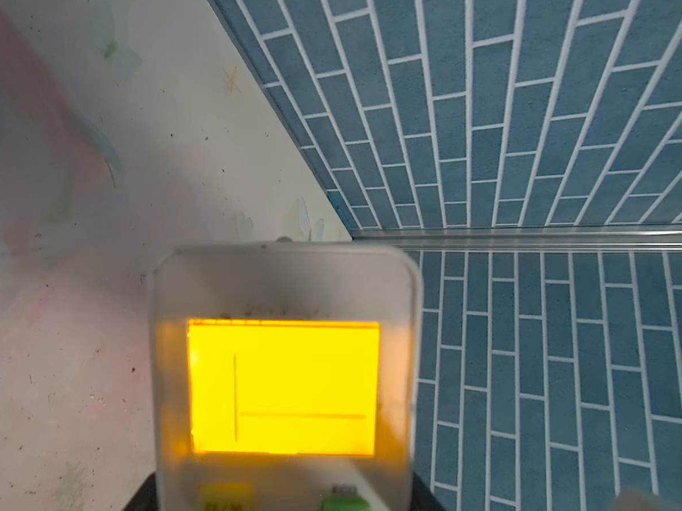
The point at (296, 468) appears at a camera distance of 7.6 cm.
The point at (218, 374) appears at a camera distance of 7.2 cm.
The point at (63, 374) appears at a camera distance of 20.7 cm.
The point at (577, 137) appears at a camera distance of 52.4 cm.
